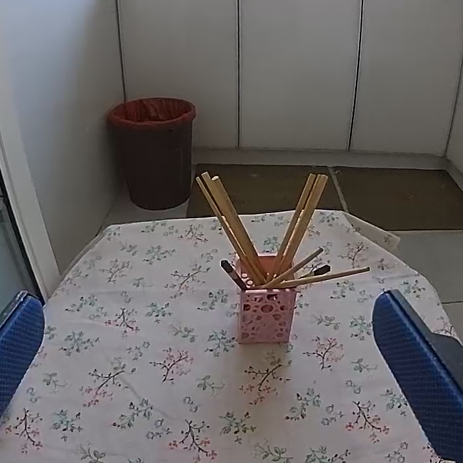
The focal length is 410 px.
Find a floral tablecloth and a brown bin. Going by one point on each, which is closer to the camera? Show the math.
Floral tablecloth: at (144, 443), depth ≈ 38.8 cm
Brown bin: at (153, 154), depth ≈ 118.7 cm
Depths: 38.8 < 118.7
Closer: floral tablecloth
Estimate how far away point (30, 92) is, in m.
0.759
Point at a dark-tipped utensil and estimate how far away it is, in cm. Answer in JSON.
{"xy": [231, 272], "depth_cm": 49.5}
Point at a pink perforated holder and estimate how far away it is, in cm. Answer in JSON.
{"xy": [265, 313], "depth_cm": 49.3}
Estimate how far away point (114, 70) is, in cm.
127.0
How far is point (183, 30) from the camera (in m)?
1.263
